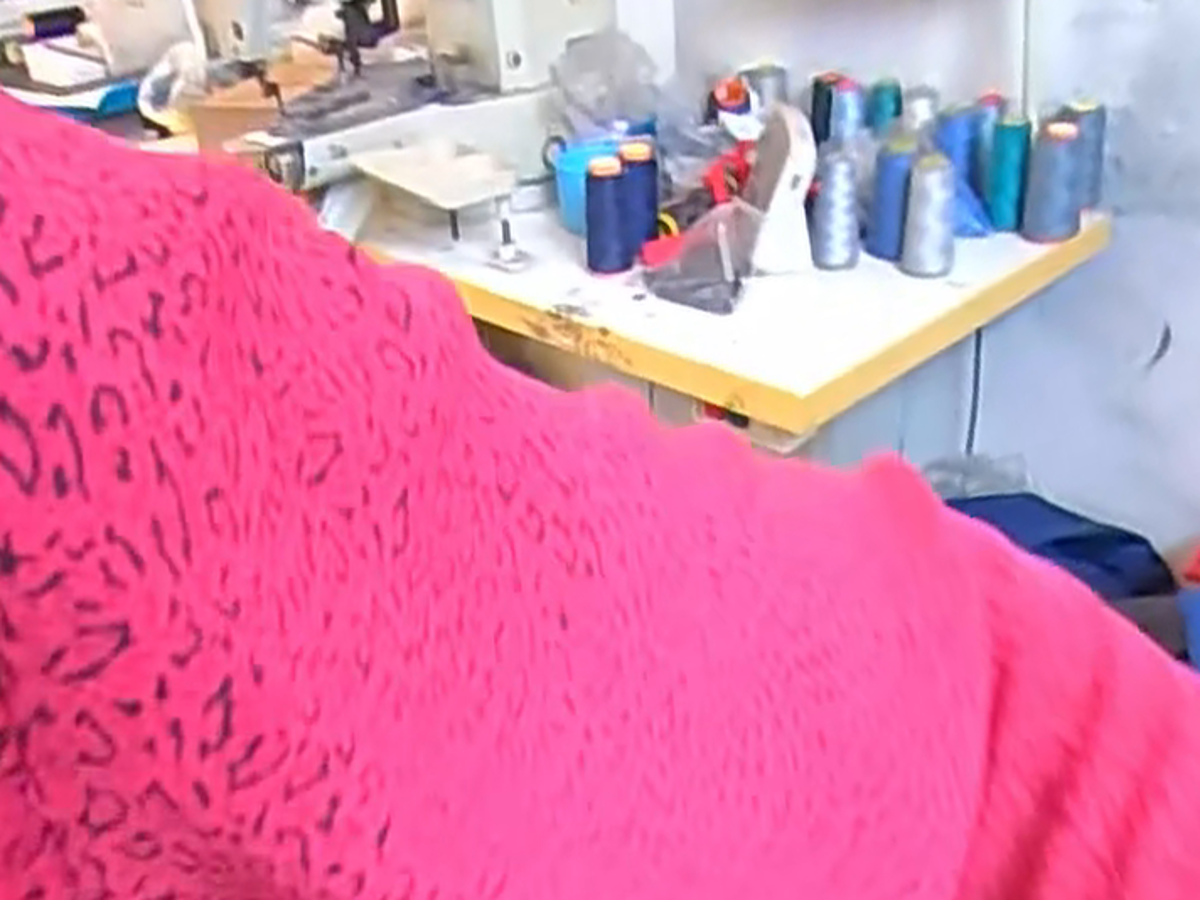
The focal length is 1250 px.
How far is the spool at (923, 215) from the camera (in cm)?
119.4
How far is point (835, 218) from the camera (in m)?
1.186
